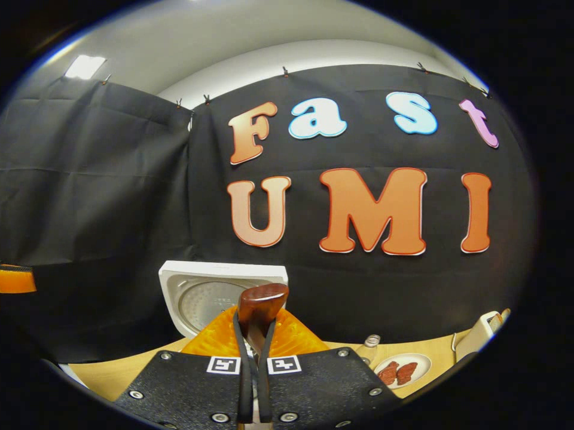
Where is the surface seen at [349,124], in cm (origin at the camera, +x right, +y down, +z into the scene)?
(24.7, -37.5, 61.3)

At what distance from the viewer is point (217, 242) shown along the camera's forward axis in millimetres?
857

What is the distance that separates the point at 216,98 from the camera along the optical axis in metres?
0.93

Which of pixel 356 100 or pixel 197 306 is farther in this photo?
pixel 356 100

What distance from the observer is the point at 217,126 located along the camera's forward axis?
892 millimetres

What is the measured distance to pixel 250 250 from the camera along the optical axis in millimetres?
769

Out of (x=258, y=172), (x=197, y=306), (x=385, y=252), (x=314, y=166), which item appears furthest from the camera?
(x=258, y=172)

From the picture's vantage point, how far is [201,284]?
0.27 metres

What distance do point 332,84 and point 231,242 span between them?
93.5 centimetres

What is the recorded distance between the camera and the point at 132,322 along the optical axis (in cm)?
49.5

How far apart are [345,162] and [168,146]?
35.10 inches

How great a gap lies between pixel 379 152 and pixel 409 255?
0.39 metres

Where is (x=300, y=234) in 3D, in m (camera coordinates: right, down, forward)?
(0.049, 0.077, 0.671)

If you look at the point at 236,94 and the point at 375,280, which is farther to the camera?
the point at 236,94

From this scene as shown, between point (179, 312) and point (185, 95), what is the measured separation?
1.62 meters

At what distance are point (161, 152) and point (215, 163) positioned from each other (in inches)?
12.29

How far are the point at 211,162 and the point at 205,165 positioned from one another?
0.05 m

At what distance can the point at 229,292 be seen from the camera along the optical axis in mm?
277

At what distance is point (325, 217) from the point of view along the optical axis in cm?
63.5

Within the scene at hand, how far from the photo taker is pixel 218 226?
33.74 inches

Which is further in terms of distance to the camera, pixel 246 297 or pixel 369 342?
pixel 369 342

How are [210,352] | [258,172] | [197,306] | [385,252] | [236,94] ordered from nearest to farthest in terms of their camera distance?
1. [210,352]
2. [197,306]
3. [385,252]
4. [258,172]
5. [236,94]

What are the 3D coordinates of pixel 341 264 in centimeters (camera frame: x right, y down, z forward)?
(18.8, 18.3, 60.4)
